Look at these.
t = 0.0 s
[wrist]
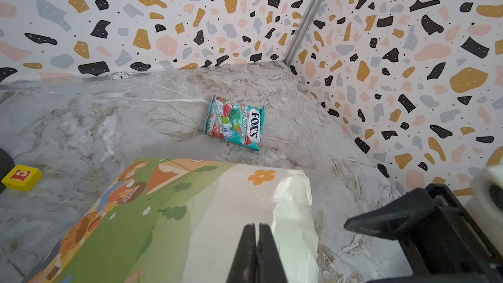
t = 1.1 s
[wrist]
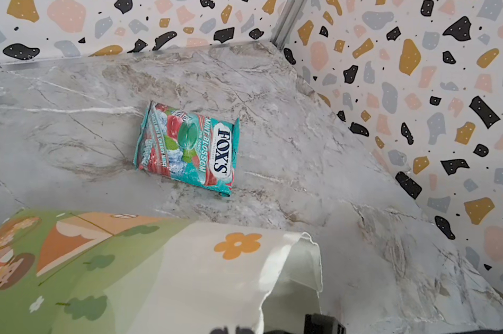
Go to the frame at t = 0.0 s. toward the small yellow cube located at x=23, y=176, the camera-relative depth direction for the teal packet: closer
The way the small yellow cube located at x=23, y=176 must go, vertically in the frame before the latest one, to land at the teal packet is up.
